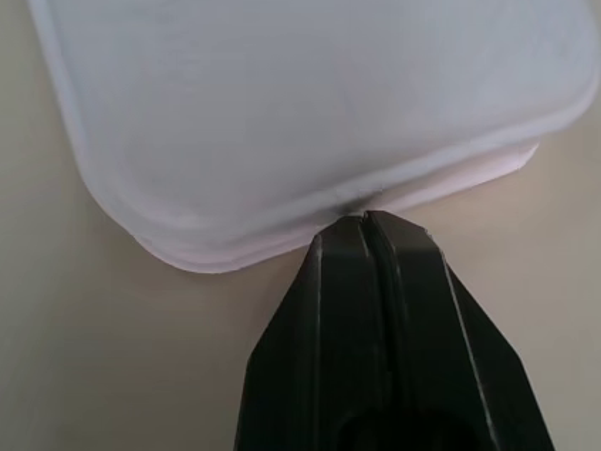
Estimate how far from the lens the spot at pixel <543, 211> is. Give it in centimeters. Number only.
10
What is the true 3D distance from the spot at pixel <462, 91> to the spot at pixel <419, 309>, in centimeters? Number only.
4
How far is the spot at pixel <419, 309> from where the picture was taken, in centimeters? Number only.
6
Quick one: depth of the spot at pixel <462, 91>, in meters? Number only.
0.09
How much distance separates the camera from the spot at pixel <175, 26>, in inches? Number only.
4
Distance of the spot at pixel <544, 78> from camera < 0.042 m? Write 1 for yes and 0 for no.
0
